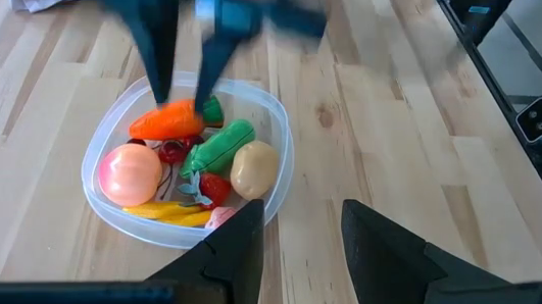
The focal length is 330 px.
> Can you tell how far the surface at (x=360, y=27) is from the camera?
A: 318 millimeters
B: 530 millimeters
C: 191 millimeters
B: 530 millimeters
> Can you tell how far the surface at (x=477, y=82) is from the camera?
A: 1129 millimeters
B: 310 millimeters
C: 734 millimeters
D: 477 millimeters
D: 477 millimeters
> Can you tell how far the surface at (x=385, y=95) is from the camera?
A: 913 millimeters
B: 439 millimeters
B: 439 millimeters
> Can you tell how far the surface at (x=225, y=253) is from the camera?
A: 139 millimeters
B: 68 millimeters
B: 68 millimeters
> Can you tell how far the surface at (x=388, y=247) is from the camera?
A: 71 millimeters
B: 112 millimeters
A: 71 millimeters
